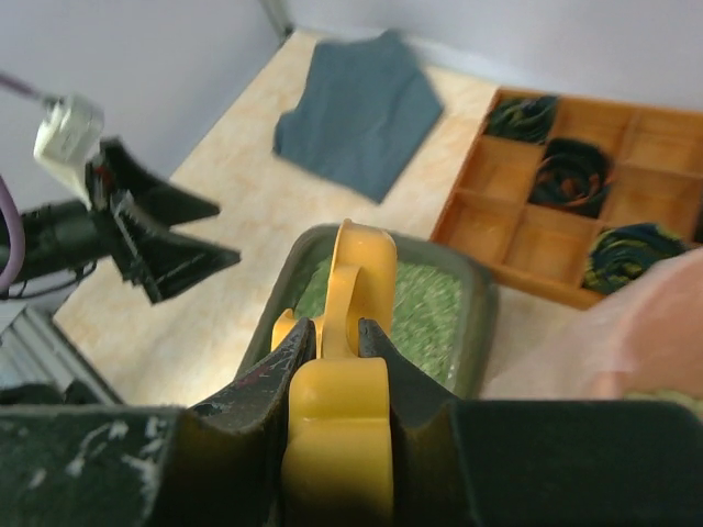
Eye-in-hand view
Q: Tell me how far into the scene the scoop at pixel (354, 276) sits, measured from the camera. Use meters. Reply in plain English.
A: The camera sees the scoop at pixel (354, 276) at a depth of 0.177 meters.
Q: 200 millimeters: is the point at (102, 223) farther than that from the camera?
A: yes
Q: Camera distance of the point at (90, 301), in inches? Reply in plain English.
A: The camera sees the point at (90, 301) at a depth of 28.3 inches.
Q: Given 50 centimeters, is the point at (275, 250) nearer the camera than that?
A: no
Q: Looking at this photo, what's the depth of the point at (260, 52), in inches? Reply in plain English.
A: The distance between the lens and the point at (260, 52) is 35.2 inches.
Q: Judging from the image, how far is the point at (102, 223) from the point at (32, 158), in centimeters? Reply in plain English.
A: A string stretched from the point at (102, 223) to the point at (32, 158) would measure 46.0 centimeters.
